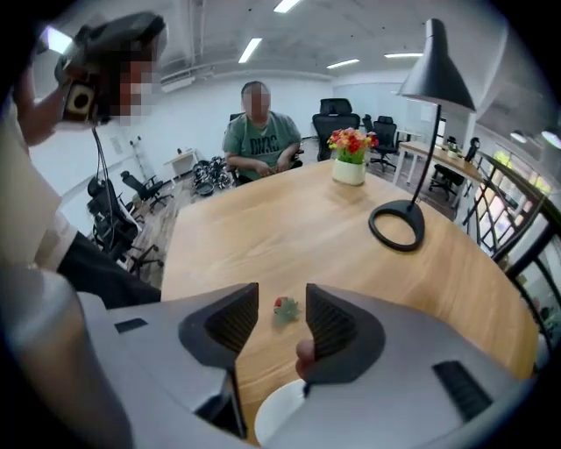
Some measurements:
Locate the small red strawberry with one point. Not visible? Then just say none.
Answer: (284, 309)
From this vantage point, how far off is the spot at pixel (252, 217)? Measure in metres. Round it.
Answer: 0.37 m
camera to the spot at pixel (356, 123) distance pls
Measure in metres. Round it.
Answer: 1.06 m
